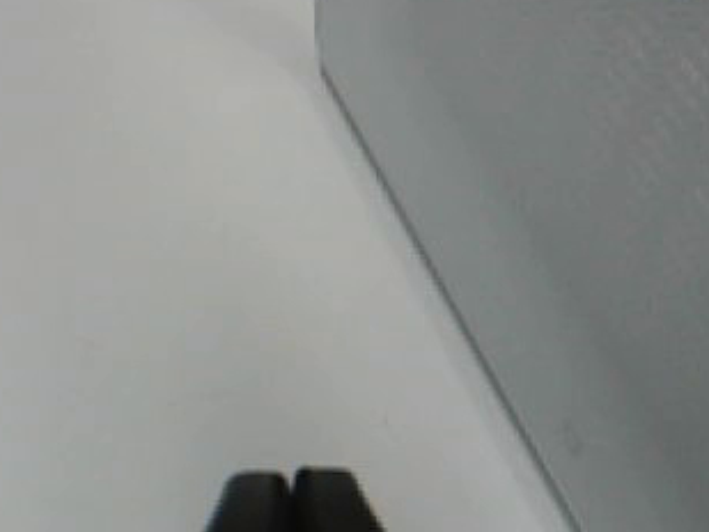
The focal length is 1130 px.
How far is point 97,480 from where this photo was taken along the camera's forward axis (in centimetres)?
32.5

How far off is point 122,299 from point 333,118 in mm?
98

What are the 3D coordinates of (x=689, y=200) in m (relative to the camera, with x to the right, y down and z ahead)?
(0.060, -0.012, 0.209)

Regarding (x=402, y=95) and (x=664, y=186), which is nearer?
(x=664, y=186)

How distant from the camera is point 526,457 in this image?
331mm

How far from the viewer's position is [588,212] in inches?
9.74

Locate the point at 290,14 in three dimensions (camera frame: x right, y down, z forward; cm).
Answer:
(-2.4, -9.3, 41.6)

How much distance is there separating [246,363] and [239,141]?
0.278ft

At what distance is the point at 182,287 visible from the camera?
35.8 centimetres

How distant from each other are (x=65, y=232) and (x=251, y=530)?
11.12 inches

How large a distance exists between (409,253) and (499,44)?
0.116 meters

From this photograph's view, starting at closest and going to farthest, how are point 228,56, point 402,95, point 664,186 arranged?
point 664,186, point 402,95, point 228,56

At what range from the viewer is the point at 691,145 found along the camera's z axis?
20.3 centimetres

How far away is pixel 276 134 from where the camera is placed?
390 millimetres

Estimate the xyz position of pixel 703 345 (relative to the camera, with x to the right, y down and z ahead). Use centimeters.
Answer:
(6.6, 1.5, 22.1)

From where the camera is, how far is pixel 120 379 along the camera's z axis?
34.1 centimetres

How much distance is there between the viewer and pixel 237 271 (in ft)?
1.187

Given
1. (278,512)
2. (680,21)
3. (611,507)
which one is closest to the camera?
(278,512)

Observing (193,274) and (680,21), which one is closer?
(680,21)

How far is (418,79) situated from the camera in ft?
1.035

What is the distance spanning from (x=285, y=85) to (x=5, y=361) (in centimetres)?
13.7

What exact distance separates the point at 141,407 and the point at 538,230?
5.31 inches

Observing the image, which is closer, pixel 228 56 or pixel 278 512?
pixel 278 512
